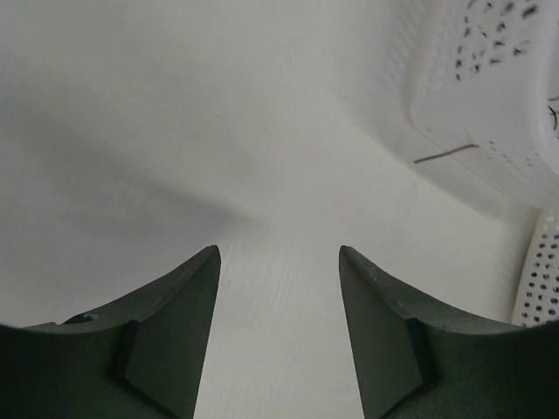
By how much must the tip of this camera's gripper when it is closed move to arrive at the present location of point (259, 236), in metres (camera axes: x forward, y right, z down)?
(0.054, -0.011, -0.005)

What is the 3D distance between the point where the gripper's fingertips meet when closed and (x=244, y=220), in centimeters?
5.4

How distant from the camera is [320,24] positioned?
8.52 inches

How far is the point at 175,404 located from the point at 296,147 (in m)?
0.16

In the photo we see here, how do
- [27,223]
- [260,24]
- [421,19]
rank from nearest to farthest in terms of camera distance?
[27,223] < [260,24] < [421,19]

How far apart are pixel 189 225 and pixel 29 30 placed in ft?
0.35

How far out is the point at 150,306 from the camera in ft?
0.27

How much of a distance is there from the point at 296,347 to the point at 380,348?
14.7 centimetres

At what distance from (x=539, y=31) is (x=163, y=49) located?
181 mm

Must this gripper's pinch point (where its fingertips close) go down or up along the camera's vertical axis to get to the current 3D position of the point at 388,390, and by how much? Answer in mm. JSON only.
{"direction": "down", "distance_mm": 25}

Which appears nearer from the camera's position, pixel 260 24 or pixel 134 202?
pixel 134 202

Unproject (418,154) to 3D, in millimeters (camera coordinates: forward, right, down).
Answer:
(277, 112, -49)

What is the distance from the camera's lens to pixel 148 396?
74 mm

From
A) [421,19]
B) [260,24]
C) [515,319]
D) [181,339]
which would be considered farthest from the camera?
[515,319]

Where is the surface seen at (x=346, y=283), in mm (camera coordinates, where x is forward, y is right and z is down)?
(134, 25, 27)

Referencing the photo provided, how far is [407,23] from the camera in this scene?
259 mm

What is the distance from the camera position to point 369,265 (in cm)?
11.6

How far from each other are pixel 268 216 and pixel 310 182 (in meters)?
0.04

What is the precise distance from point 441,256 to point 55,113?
0.981 ft

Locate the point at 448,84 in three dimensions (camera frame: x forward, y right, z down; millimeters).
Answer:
(222, 109, -86)

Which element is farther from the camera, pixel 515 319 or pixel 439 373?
pixel 515 319

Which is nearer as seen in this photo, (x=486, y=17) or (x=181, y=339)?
(x=181, y=339)

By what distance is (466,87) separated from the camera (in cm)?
20.4

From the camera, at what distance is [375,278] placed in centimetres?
10.5

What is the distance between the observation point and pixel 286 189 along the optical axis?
21.2 cm

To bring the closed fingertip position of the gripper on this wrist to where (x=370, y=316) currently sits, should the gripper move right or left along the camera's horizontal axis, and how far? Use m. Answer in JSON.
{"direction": "right", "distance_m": 0.027}

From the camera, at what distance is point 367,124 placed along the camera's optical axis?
0.802 feet
